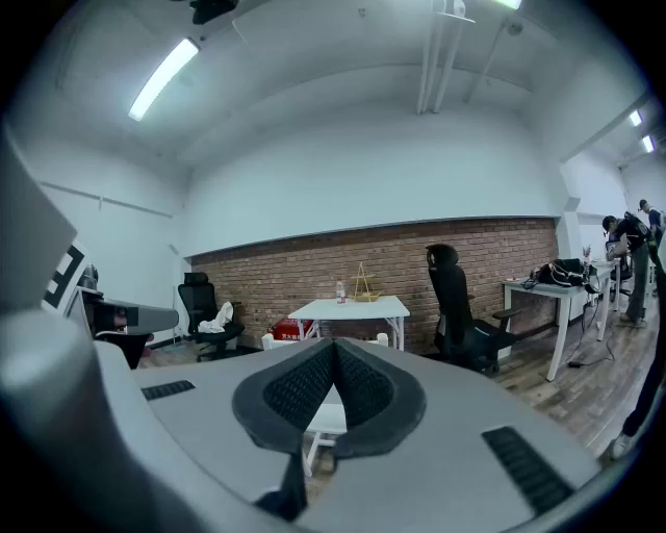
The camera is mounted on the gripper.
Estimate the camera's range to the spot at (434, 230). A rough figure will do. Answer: about 54 in
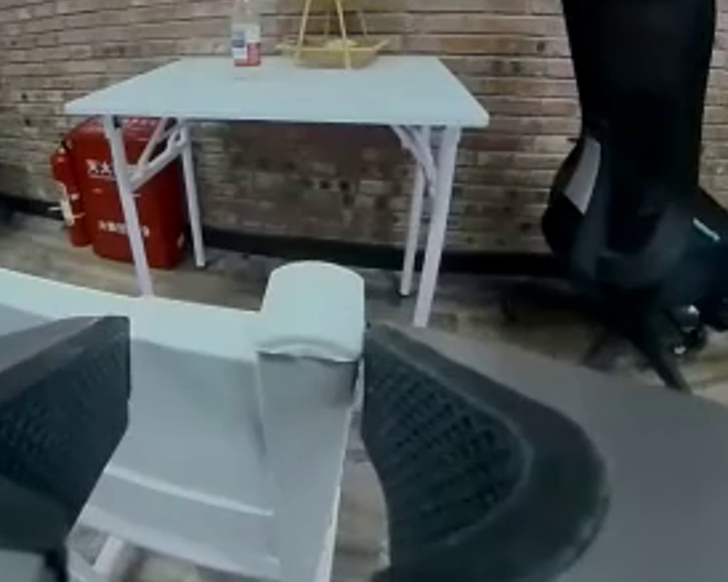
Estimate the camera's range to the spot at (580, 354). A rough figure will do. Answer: about 50 in
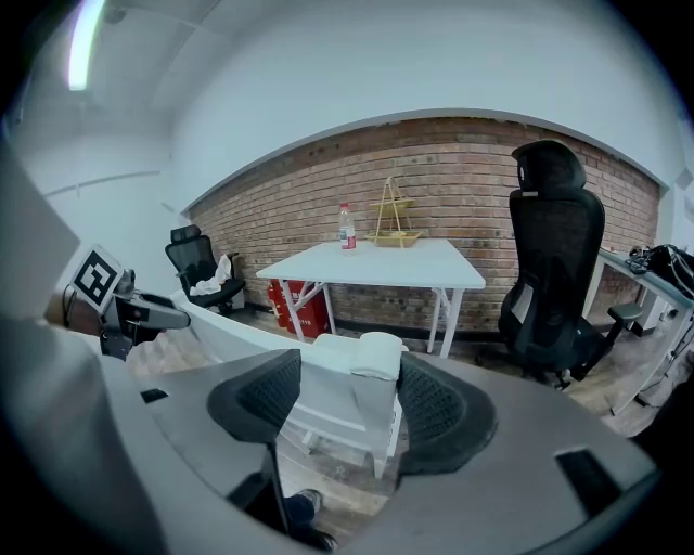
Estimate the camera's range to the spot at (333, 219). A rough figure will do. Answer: about 42 in
